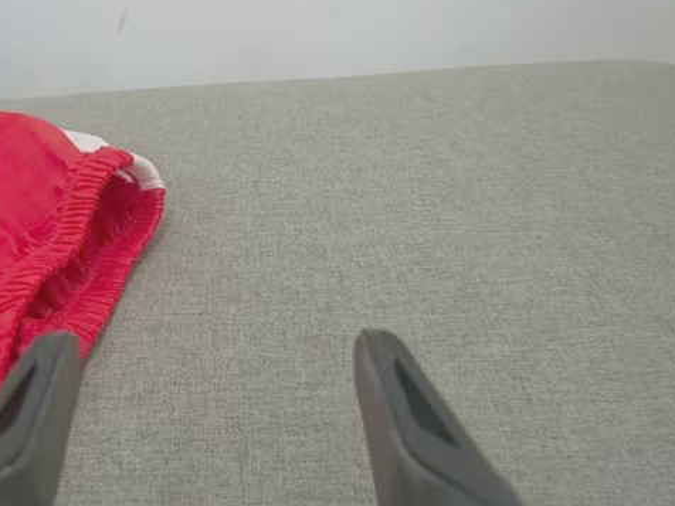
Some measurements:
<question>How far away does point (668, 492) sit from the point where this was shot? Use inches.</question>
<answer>8.1 inches.</answer>
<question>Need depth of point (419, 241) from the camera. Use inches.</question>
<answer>11.4 inches.</answer>
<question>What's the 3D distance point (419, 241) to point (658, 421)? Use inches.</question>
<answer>4.2 inches.</answer>
